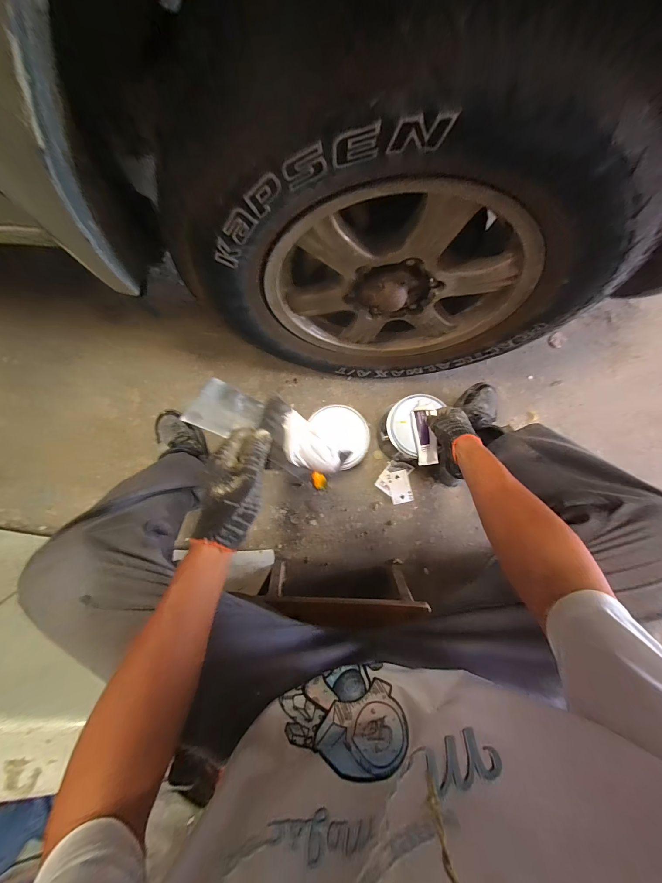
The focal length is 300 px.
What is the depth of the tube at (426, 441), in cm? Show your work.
Edge pixels: (423, 408), (425, 466)
Real size: about 12.6 cm
Apparent size = sqrt((425 - 423)^2 + (466 - 408)^2) = 58 px
Depth = focal length * real size / apparent size = 300 * 12.6 / 58 = 65.2 cm
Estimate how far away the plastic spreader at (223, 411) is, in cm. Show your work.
Edge pixels: (198, 394), (258, 426)
Real size: about 8.5 cm
Apparent size = sqrt((258 - 198)^2 + (426 - 394)^2) = 68 px
Depth = focal length * real size / apparent size = 300 * 8.5 / 68 = 37.5 cm
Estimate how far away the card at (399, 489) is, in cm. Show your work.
Edge pixels: (397, 469), (403, 504)
Real size: about 9.3 cm
Apparent size = sqrt((403 - 397)^2 + (504 - 469)^2) = 36 px
Depth = focal length * real size / apparent size = 300 * 9.3 / 36 = 77.5 cm
